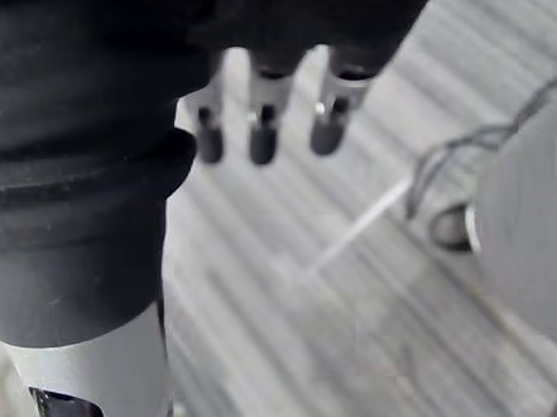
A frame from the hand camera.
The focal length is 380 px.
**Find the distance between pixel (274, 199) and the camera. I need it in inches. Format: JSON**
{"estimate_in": 25.6}

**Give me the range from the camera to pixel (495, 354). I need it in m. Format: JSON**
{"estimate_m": 0.506}

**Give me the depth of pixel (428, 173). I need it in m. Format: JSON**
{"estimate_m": 0.546}

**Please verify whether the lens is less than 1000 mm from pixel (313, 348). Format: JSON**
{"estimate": true}

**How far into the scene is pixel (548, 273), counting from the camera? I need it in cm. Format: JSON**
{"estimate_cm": 18.9}

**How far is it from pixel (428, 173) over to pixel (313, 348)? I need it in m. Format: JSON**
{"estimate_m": 0.322}

